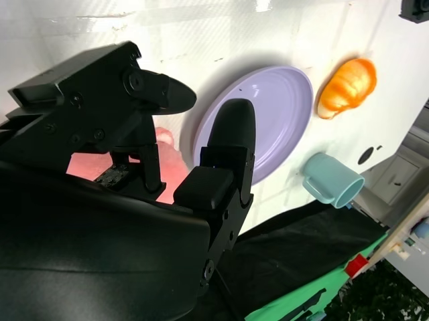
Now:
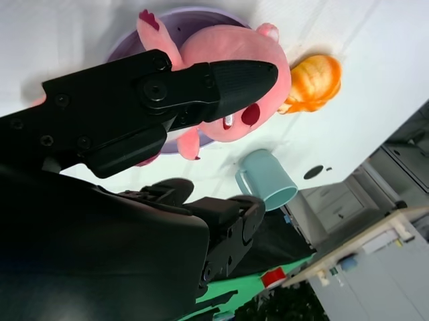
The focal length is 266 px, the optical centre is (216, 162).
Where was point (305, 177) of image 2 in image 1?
[359, 162]
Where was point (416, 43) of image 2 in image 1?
out of view
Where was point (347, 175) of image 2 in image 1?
[397, 146]
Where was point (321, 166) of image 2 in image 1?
[371, 148]
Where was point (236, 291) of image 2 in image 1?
[324, 289]
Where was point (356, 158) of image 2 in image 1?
[402, 129]
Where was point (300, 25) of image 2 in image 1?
[329, 46]
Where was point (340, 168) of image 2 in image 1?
[389, 143]
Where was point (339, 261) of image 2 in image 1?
[412, 230]
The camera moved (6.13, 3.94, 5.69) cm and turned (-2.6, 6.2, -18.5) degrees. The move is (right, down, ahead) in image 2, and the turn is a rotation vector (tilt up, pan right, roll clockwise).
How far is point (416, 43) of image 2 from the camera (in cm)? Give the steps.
Same point in image 1: out of view, so can't triangulate
Depth ≈ 42.4 cm
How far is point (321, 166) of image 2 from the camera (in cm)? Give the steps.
Same point in image 1: (371, 148)
Lens distortion: small
With the camera's turn undone = (371, 148) rotated by (2.6, -6.2, 18.5) degrees = (333, 180)
Parallax in y = 180 − 166 = 14 px
Pixels from centre = 180 − 162 = 18 px
Depth = (focal length × move down − pixels from centre × move ahead) ÷ parallax = (266 × 3.94 − 18 × 5.69) ÷ 14 = (1048.04 − 102.42) ÷ 14 = 945.62 ÷ 14 = 67.5 cm
